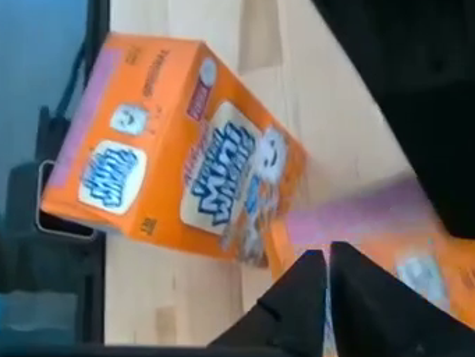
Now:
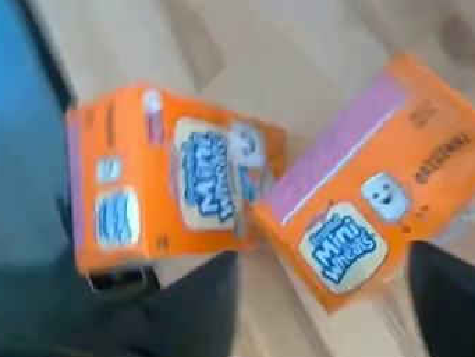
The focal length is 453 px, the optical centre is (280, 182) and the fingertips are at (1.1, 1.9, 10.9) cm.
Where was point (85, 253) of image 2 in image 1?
[59, 196]
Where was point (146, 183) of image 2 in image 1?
[163, 154]
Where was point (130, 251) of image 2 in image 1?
[110, 219]
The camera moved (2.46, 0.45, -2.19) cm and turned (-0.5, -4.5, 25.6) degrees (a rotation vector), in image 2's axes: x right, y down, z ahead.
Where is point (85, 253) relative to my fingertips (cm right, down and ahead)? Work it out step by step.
In image 1: (59, 196)
Lens distortion: small
Without the rotation = (59, 196) rotated by (0.5, 4.5, -25.6) degrees = (126, 275)
Disparity in x = 126 − 85 = 41 px
Pixels from centre = 126 − 280 = -154 px
Depth = (focal length × move right − pixels from centre × move ahead) / disparity = (453 × 2.46 − (-154) × (-2.19)) / 41 = (1114.38 − 337.26) / 41 = 777.12 / 41 = 19.0 cm
Right of the camera = (x − centre x) × depth / focal length = (85 − 280) × 19.0 / 453 = -8.2 cm
Down from the camera = (y − centre y) × depth / focal length = (253 − 182) × 19.0 / 453 = 3.0 cm
From the fingertips = (right, down, depth) − fingertips = (-8.2, 3.0, 19.0) − (1.1, 1.9, 10.9) = (-9.3, 1.1, 8.1) cm
Between the fingers? no
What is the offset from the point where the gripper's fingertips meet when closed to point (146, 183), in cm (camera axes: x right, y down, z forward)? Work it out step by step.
In image 1: (163, 154)
Lens distortion: small
Without the rotation = (163, 154) rotated by (0.5, 4.5, -25.6) degrees = (198, 195)
Disparity in x = 198 − 146 = 52 px
Pixels from centre = 198 − 280 = -82 px
Depth = (focal length × move right − pixels from centre × move ahead) / disparity = (453 × 2.46 − (-82) × (-2.19)) / 52 = (1114.38 − 179.58) / 52 = 934.8 / 52 = 18.0 cm
Right of the camera = (x − centre x) × depth / focal length = (146 − 280) × 18.0 / 453 = -5.3 cm
Down from the camera = (y − centre y) × depth / focal length = (183 − 182) × 18.0 / 453 = 0.0 cm
From the fingertips = (right, down, depth) − fingertips = (-5.3, 0.0, 18.0) − (1.1, 1.9, 10.9) = (-6.4, -1.9, 7.1) cm
Between the fingers? no
